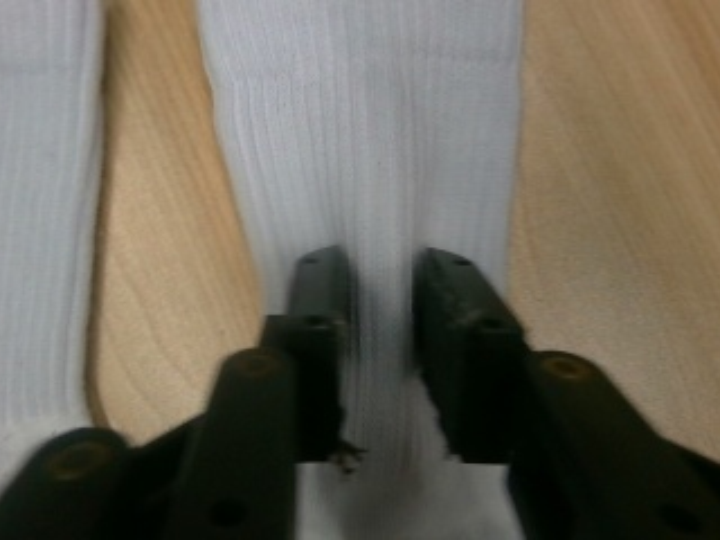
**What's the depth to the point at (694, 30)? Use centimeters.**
12 cm

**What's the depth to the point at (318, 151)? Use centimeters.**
9 cm

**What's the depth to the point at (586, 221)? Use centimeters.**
12 cm

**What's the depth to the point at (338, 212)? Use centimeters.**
10 cm

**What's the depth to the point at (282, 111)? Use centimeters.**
9 cm

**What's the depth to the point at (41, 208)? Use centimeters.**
11 cm

